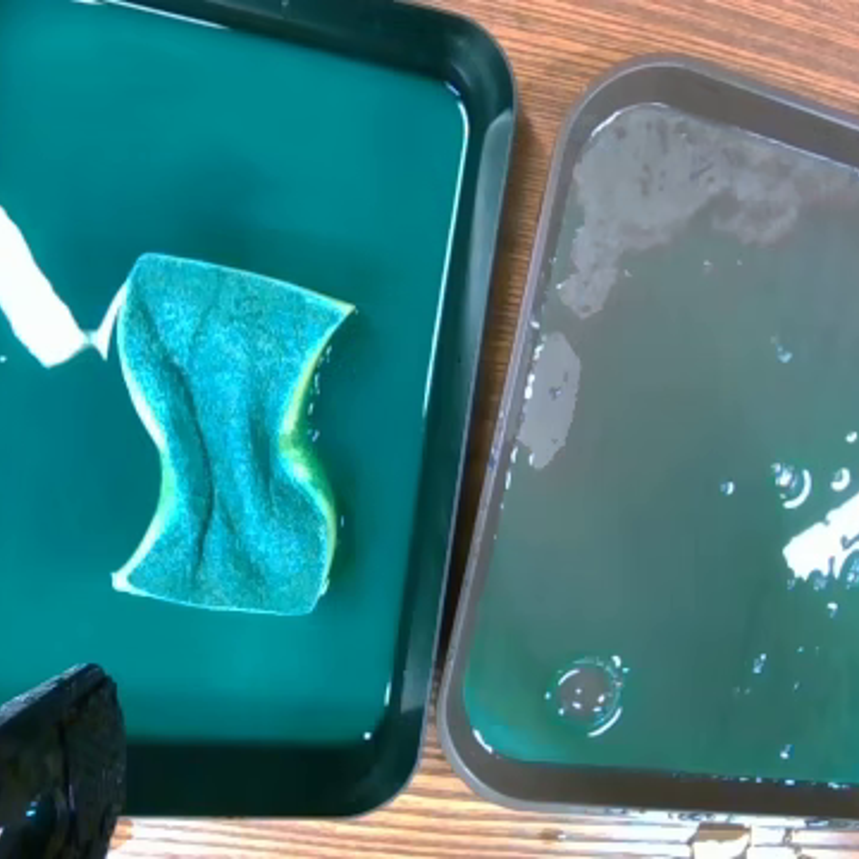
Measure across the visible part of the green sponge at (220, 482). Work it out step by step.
True span ≈ 10.8 cm
Edge pixels: (212, 607), (236, 271)
Span in the image = √((236 - 212)² + (607 - 271)²) = 337 px
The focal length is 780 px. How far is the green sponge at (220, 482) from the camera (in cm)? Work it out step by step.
Depth = focal length × true span / span in the image = 780 × 10.8 / 337 = 25.0 cm
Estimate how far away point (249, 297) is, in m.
0.243
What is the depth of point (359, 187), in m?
0.276
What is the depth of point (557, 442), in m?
0.308
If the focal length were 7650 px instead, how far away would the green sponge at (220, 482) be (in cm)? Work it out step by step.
Depth = focal length × true span / span in the image = 7650 × 10.8 / 337 = 245.2 cm
